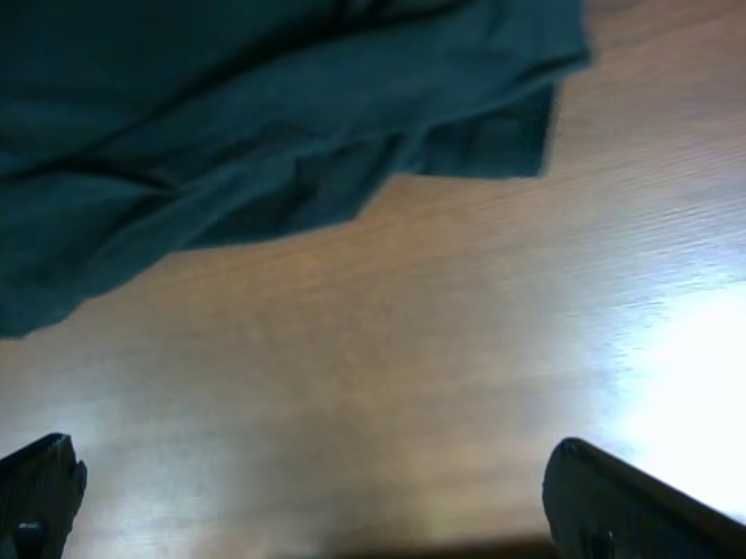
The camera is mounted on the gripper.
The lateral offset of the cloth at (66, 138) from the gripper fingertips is 16.3 cm to the left.
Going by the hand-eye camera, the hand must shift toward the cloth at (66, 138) up.
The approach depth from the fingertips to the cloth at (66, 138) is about 26.2 cm.
